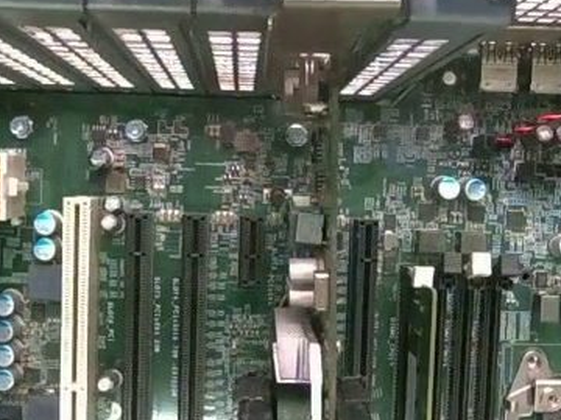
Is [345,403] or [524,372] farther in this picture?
[524,372]

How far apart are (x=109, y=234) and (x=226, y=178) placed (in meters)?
0.047

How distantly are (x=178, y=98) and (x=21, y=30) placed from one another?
3.70 inches

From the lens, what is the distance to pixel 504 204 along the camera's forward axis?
23.1 centimetres

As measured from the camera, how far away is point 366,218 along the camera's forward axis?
0.228m

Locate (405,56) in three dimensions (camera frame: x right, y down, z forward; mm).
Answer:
(31, -38, 151)

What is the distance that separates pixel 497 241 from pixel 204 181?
11.1cm

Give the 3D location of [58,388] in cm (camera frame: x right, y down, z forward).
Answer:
(-8.2, 6.6, 22.2)

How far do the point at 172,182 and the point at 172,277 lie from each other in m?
0.035

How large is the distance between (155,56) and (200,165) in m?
0.071

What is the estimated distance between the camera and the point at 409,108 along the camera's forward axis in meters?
0.228

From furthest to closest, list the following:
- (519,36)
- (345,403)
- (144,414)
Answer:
(144,414)
(519,36)
(345,403)

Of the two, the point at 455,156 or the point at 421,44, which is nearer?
the point at 421,44

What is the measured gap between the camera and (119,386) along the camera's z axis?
0.222m

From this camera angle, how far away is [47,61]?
0.544ft

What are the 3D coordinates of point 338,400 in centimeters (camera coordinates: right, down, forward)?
(1.3, 4.2, 13.7)

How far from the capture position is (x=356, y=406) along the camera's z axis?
132 mm

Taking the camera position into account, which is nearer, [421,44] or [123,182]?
[421,44]

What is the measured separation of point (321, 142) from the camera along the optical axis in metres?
0.224

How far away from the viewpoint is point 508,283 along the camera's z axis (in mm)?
218

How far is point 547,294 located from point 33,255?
189 millimetres

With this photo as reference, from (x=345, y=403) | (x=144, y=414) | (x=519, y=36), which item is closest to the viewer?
(x=345, y=403)

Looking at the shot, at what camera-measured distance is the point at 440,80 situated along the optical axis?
227 millimetres
